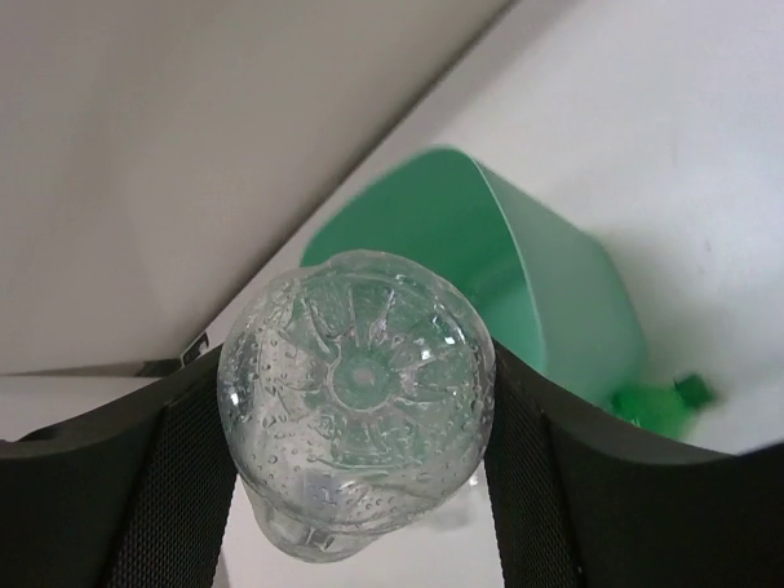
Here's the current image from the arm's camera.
Input: If air were blown at the mint-green bin near 545,287 from the outside inward toward the photo's middle, which way would the mint-green bin near 545,287 be pushed, left or right?
Output: left
Input: If you pull the mint-green bin near 545,287 toward the centre of the photo, on which side of it are you, left or right?
Output: left
